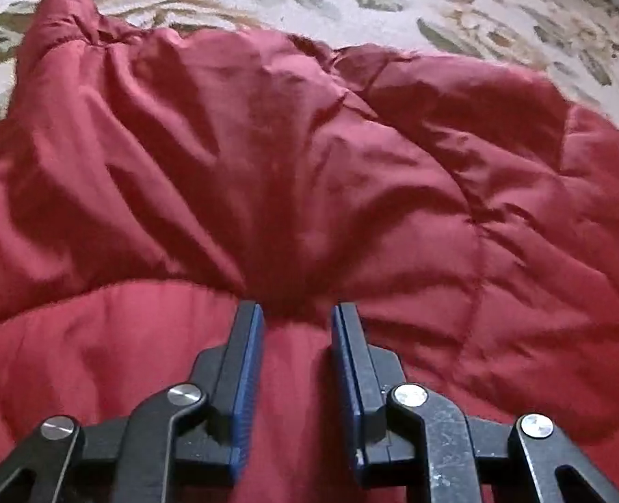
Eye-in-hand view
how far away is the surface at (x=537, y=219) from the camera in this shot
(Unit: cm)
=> About 15.9 centimetres from the camera.
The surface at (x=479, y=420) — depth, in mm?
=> 78 millimetres, roughly.
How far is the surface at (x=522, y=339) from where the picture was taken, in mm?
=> Looks like 136 millimetres.
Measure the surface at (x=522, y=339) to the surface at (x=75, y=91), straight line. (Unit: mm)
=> Estimated: 178 millimetres.
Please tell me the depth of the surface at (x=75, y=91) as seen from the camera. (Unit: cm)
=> Roughly 11.9 centimetres.
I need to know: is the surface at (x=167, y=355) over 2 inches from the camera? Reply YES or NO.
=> YES.
